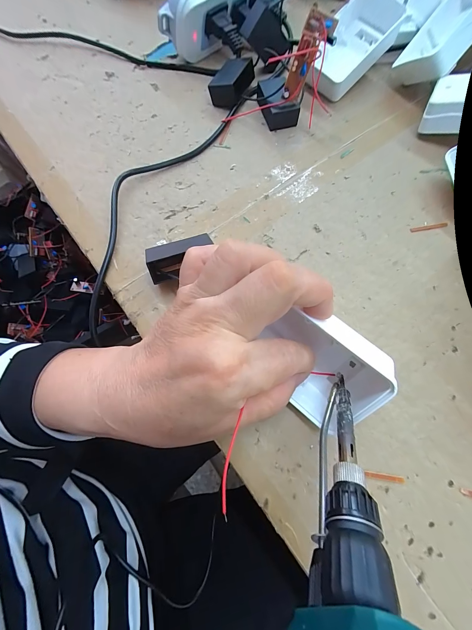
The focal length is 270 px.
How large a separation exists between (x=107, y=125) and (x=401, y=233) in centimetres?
29.4

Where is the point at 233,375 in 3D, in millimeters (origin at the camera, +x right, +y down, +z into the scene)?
(-1, 25, 112)

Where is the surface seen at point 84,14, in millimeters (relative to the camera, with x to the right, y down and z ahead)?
(-206, -410, 362)

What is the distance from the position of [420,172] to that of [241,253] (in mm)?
234

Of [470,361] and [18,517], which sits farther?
[18,517]

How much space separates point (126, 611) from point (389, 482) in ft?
0.88

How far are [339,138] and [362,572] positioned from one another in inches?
12.32

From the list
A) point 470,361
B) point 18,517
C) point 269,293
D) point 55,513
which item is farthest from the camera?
point 55,513

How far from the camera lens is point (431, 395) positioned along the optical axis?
17.7cm

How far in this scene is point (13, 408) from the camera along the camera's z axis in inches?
6.27

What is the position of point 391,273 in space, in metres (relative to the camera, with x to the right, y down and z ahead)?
(0.122, -0.032, 0.208)

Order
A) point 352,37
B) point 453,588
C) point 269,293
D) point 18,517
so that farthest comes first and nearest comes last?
1. point 352,37
2. point 18,517
3. point 453,588
4. point 269,293

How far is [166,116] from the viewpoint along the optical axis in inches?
10.47

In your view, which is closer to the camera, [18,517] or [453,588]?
[453,588]

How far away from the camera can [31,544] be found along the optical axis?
0.20 meters

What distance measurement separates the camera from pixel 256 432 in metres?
0.17

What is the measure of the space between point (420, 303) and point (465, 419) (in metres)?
0.08

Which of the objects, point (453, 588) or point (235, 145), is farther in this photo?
point (235, 145)

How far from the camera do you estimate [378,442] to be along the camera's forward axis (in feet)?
0.55

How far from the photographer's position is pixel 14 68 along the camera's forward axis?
300 mm

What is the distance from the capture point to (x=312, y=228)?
223 mm

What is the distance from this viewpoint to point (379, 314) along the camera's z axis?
0.649 feet

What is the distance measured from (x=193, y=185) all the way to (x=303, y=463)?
0.23 meters
